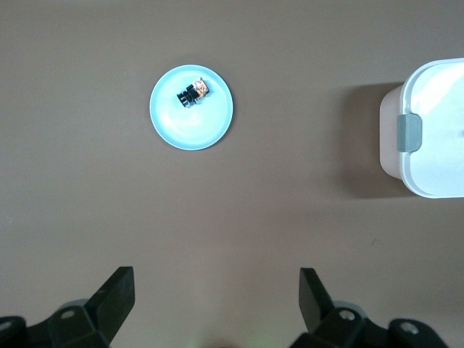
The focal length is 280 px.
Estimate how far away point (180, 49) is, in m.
0.620
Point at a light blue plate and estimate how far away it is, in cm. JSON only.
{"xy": [193, 127], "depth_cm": 63.5}
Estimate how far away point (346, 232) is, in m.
0.664
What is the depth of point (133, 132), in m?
0.644
